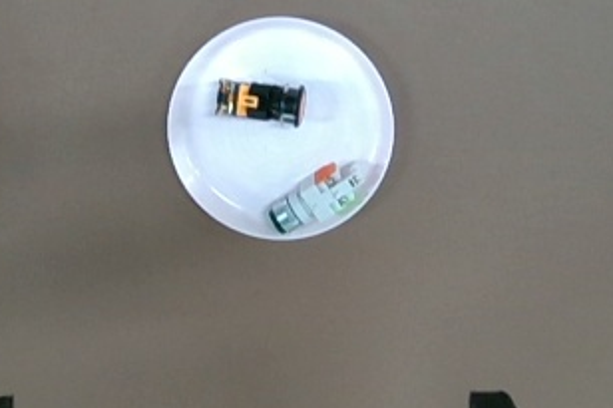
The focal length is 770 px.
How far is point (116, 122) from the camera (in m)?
0.650
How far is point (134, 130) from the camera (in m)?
0.651
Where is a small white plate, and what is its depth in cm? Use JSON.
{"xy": [237, 164], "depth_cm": 64.7}
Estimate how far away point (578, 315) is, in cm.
67.0
